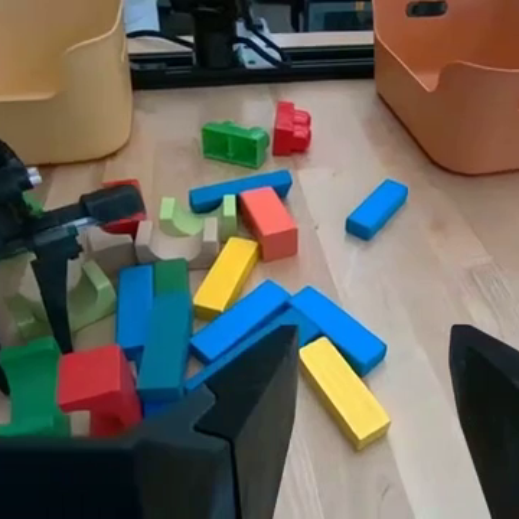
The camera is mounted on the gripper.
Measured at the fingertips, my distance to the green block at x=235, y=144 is 16 in.
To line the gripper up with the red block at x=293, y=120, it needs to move 2 in left.
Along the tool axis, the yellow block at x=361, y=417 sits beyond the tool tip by 5 in.
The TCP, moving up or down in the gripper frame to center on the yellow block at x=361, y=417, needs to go 5 in down.
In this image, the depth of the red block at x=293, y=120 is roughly 19 in.
